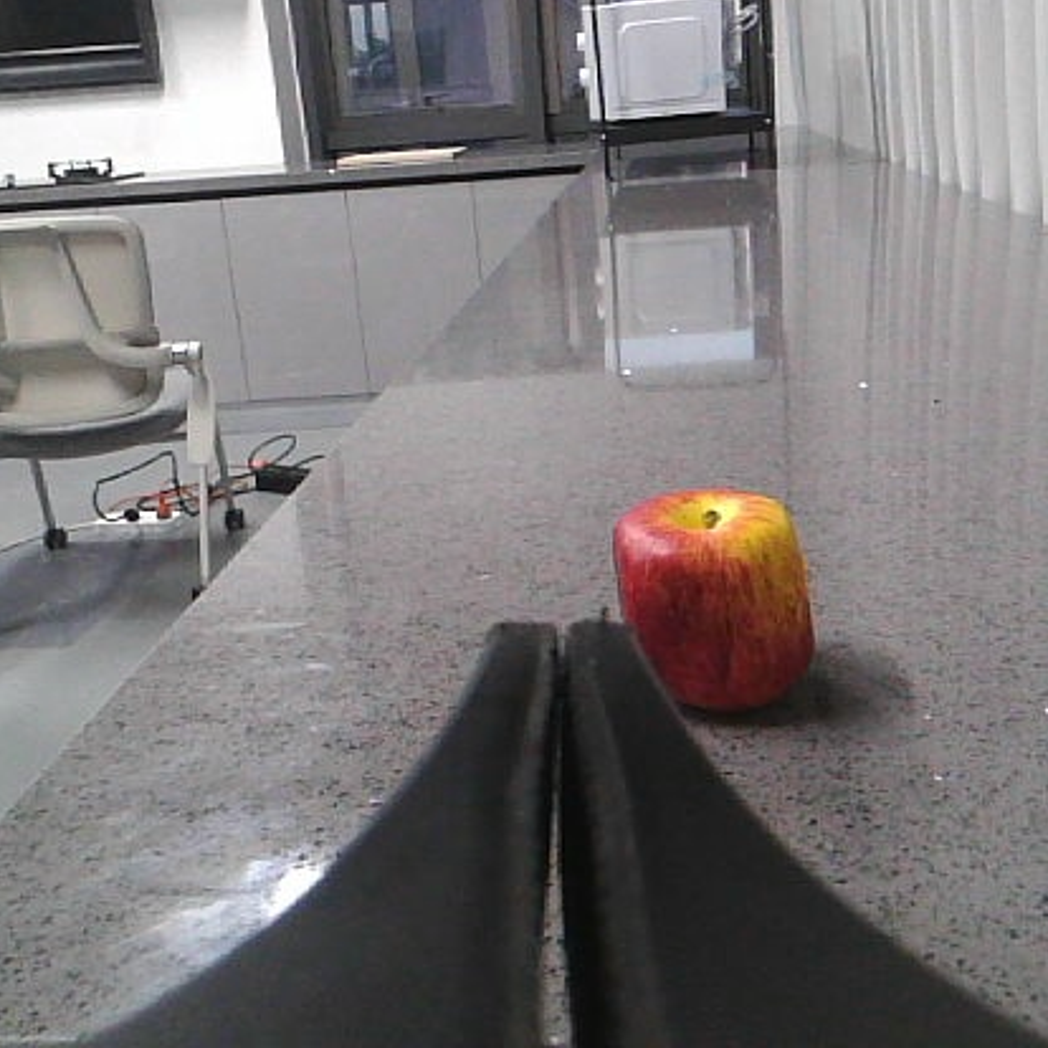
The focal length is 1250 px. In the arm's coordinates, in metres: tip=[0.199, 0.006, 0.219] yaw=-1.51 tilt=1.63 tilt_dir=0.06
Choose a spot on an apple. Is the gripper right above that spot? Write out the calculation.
Apple: pixel (707, 560)
Spot straight below the gripper: (573, 947)
Gap right in the picture: about 0.044 m
Gap up in the picture: about 0.255 m
Picture right, in the arm's axes = (cos(yaw), sin(yaw)) = (cos(-1.51), sin(-1.51)) = (0.061, -0.998)
Picture up, in the arm's axes = (-sin(yaw), cos(yaw)) = (0.998, 0.061)
Move = gap right * picture right + gap up * picture up = 0.044 * (0.061, -0.998) + 0.255 * (0.998, 0.061) = (0.257, -0.028) m
New position = tip + move = (0.199, 0.006) + (0.257, -0.028) = (0.456, -0.022) m
Length of the move = sqrt(0.257^2 + (-0.028)^2) = 0.259 m
Lined up (within 0.02 m)? 0.259 >= 0.02, so no
